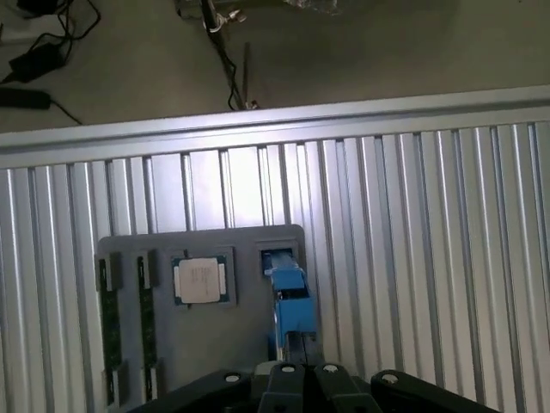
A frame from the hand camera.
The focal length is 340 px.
what is distance of the slatted aluminium table seen at (412,257) to the camera
Answer in centimetres. -> Somewhere near 34.2 centimetres.
